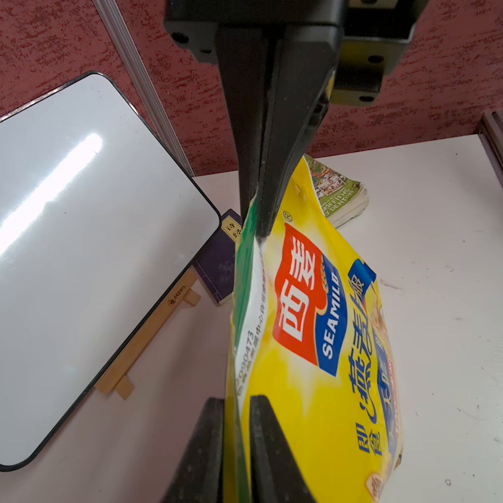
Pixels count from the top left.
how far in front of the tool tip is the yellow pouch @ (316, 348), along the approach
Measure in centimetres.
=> The yellow pouch @ (316, 348) is 5 cm ahead.
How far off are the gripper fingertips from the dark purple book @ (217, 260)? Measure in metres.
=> 0.42 m, roughly.
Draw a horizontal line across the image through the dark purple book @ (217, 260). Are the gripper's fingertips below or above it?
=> The gripper's fingertips appear below the dark purple book @ (217, 260) in the image.
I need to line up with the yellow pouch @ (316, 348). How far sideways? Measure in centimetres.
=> For the yellow pouch @ (316, 348): 4 cm right.
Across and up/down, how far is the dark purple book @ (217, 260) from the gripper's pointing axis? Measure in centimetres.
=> Go 3 cm left and 16 cm down.
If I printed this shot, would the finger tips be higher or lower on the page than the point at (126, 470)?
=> In the shot, the finger tips appear higher than the point at (126, 470).
